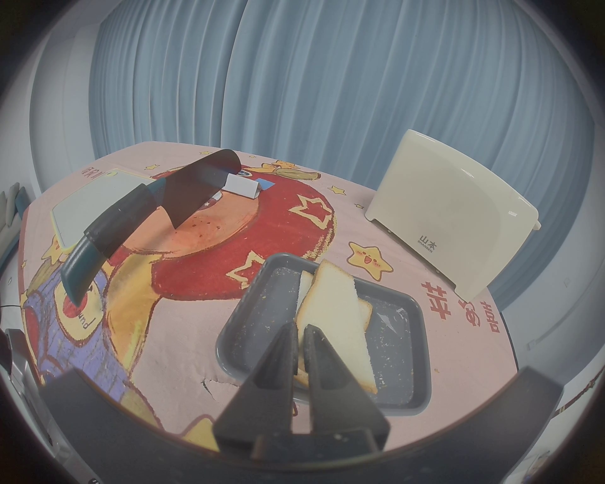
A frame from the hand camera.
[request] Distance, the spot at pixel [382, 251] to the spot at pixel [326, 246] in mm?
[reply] 82 mm
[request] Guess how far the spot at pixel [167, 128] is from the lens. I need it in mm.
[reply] 905 mm
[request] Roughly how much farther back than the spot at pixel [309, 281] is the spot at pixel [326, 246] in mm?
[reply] 57 mm
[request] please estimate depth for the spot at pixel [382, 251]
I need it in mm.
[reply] 211 mm
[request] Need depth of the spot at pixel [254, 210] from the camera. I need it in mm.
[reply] 219 mm
